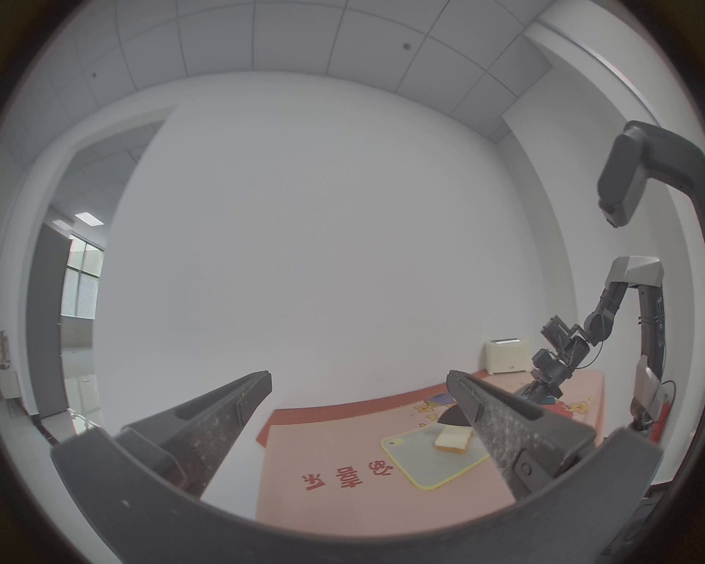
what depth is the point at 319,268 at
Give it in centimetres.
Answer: around 70.8 cm
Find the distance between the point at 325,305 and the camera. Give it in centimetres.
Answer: around 68.7 cm
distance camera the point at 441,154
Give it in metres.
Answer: around 1.085 m
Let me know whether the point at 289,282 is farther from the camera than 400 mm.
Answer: yes
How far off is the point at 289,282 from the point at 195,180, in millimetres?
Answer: around 639 mm
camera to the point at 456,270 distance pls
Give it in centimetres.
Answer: around 89.6 cm
